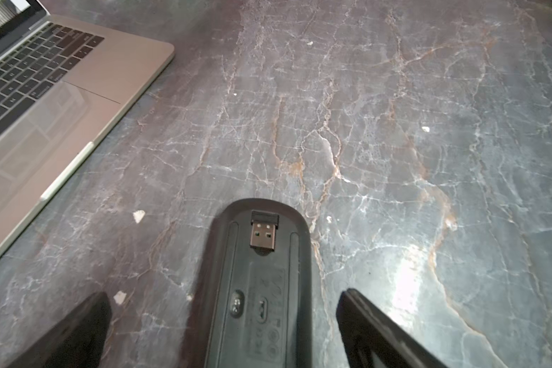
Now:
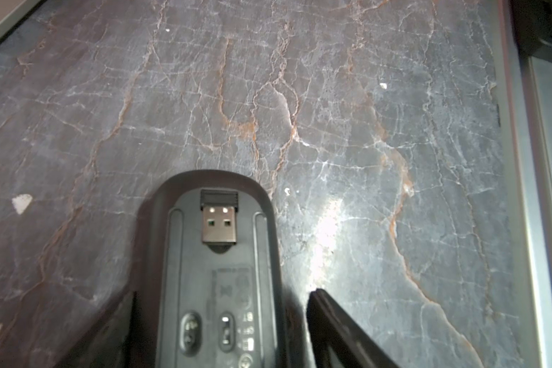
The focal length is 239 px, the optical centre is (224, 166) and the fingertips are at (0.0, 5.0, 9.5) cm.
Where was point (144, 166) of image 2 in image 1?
[217, 194]
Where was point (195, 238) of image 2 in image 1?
[245, 243]
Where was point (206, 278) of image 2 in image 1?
[250, 271]
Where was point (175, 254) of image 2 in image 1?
[230, 252]
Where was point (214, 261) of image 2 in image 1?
[257, 261]
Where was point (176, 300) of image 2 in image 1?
[228, 282]
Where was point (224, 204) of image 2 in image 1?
[268, 222]
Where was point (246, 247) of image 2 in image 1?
[283, 255]
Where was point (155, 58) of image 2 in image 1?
[225, 115]
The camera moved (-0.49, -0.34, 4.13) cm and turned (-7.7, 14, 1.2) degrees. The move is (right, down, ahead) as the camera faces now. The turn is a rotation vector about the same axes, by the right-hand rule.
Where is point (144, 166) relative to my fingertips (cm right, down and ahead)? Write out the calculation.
In image 1: (217, 194)
Lens distortion: small
Corrected for the turn = (217, 194) rotated by (7.7, -14, -1.2) degrees = (157, 163)
Shift in x = 157 - 144 = 13 px
Pixels from centre = 157 - 224 = -67 px
Depth = (focal length · move right - pixels from centre · move ahead) / shift = (239 · (-0.49) - (-67) · 4.13) / 13 = (-117.11 - (-276.71)) / 13 = 159.6 / 13 = 12.3 cm
Right of the camera = (x - centre x) · depth / focal length = (144 - 224) · 12.3 / 239 = -4.1 cm
Down from the camera = (y - centre y) · depth / focal length = (166 - 166) · 12.3 / 239 = 0.0 cm
Offset = (right, down, depth) - fingertips = (-4.1, 0.0, 12.3) - (0.0, 5.0, 9.5) = (-4.1, -5.0, 2.8) cm
Between the fingers? no
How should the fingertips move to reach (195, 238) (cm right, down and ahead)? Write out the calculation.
In image 1: (245, 243)
Lens distortion: small, but non-square pixels can throw off triangulation
Estimated depth ≈ 8.7 cm
Right of the camera = (x - centre x) · depth / focal length = (195 - 224) · 8.7 / 239 = -1.1 cm
Down from the camera = (y - centre y) · depth / focal length = (238 - 166) · 8.7 / 239 = 2.6 cm
Offset = (right, down, depth) - fingertips = (-1.1, 2.6, 8.7) - (0.0, 5.0, 9.5) = (-1.1, -2.4, -0.8) cm
Between the fingers? no
